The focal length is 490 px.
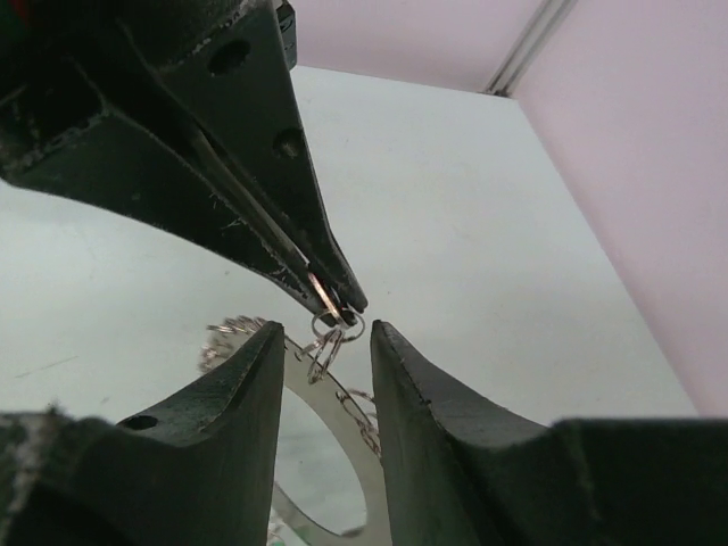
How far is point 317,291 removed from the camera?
0.15 metres

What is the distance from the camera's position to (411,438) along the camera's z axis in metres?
0.08

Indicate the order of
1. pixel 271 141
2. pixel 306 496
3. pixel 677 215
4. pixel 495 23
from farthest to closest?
pixel 495 23 → pixel 677 215 → pixel 306 496 → pixel 271 141

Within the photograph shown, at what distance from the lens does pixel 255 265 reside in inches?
5.24

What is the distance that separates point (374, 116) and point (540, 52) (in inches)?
12.97

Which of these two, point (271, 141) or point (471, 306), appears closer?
point (271, 141)

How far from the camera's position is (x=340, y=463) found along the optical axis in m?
0.39

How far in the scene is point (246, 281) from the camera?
452 mm

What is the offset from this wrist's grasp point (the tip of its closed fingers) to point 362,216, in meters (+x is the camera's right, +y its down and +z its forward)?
(0.008, -0.081, 0.407)

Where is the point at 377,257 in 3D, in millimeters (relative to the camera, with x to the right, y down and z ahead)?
(13, -16, 529)

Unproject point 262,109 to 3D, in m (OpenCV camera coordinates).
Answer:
(-0.020, -0.032, 0.095)

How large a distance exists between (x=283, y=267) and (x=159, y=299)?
31.3 centimetres

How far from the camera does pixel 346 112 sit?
2.139 ft

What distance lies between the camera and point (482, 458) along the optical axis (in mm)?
45

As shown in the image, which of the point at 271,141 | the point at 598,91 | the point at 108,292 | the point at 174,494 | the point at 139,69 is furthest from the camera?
the point at 598,91

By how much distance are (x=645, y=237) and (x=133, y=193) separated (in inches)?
26.74

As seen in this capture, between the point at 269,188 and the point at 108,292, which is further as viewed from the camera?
the point at 108,292

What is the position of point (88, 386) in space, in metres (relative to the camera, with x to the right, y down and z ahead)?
(-0.208, 0.085, 0.352)

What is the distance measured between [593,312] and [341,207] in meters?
0.33

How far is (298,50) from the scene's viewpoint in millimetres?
738

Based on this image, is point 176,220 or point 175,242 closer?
point 176,220

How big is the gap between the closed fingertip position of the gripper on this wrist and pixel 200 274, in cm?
32.2

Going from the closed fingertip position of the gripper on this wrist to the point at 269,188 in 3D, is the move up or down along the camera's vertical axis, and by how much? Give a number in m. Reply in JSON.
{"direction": "up", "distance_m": 0.038}

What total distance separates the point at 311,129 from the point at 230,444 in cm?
58.1

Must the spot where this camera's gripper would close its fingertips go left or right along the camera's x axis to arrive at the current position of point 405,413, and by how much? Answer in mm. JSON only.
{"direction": "right", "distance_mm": 18}

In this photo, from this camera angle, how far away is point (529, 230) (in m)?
0.65

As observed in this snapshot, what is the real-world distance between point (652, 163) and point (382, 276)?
1.270 ft
